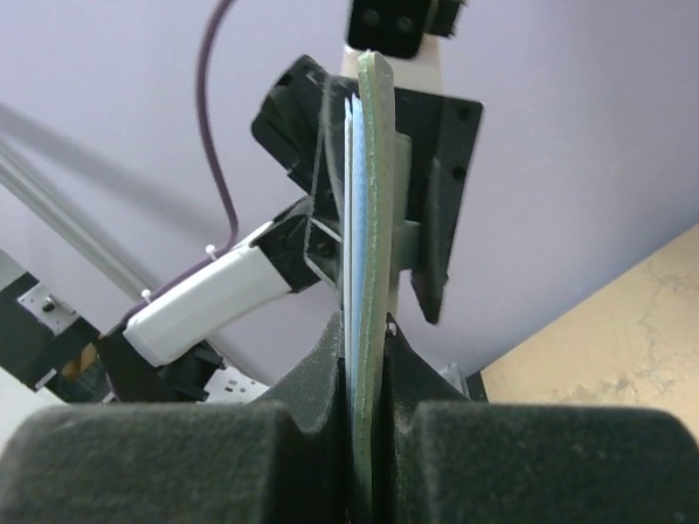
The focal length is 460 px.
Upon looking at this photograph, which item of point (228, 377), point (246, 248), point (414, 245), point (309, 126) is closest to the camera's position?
point (414, 245)

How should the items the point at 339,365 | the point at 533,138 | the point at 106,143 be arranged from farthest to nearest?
the point at 106,143
the point at 533,138
the point at 339,365

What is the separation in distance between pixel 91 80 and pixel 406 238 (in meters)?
0.624

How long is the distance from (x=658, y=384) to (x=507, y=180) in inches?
12.92

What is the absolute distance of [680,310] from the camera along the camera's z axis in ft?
1.727

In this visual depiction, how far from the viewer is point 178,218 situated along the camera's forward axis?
730 millimetres

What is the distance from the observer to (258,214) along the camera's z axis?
707mm

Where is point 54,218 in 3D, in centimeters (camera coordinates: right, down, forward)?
(-46.0, -6.8, 72.6)

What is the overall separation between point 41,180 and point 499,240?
719 millimetres

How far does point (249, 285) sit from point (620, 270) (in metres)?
0.584

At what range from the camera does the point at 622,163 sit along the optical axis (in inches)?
24.95

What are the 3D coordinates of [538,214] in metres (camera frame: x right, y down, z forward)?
(0.281, -0.070, 0.673)

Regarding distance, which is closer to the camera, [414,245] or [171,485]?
[171,485]

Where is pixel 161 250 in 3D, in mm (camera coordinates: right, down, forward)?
(-304, -18, 754)

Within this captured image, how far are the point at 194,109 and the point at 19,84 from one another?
10.21 inches

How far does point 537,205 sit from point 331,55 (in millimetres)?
359

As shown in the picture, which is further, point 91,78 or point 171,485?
point 91,78

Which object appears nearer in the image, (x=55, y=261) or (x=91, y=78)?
(x=91, y=78)

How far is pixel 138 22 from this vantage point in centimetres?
62.4

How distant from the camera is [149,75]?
64.9 centimetres

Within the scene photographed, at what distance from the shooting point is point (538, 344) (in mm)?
680

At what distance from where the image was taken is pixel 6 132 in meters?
0.708

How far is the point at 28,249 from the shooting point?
3.302ft
